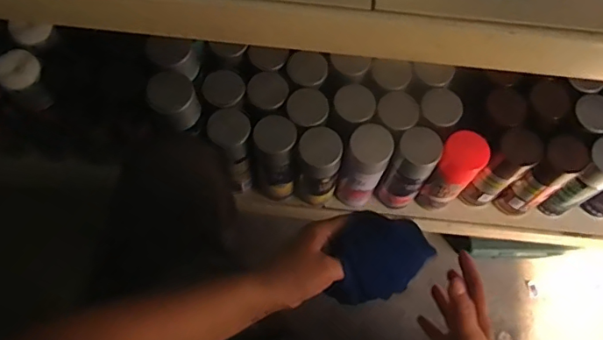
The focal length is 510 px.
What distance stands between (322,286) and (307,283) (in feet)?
0.054

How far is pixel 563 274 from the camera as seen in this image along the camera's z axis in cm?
102.0

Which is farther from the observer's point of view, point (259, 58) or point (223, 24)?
point (259, 58)

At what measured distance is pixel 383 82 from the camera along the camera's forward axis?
76.7cm

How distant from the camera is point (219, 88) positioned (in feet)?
2.450

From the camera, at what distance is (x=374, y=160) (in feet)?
2.354

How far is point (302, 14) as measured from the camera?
16.11 inches

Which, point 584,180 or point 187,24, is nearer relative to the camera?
point 187,24

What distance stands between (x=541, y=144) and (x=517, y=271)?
14.00 inches

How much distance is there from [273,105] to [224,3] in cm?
34.2

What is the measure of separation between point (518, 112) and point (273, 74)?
1.206 ft

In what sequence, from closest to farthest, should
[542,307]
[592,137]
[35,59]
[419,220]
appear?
[35,59]
[592,137]
[419,220]
[542,307]

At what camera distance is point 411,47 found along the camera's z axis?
411 mm

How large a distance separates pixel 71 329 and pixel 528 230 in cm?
77.4

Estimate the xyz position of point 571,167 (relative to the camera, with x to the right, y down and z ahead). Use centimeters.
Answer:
(38.5, -0.3, 72.5)

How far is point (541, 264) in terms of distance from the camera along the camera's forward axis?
103.4cm

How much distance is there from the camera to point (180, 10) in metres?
0.409

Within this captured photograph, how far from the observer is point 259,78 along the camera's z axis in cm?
76.1

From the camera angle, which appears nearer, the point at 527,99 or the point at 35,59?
the point at 35,59

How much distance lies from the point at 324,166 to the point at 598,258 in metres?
0.664

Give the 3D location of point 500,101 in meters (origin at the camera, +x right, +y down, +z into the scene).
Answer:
(0.295, -0.102, 0.752)

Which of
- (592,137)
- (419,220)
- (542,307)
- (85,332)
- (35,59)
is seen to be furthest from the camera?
(542,307)

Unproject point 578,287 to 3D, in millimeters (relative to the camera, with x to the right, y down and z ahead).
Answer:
(548, 233, 1006)
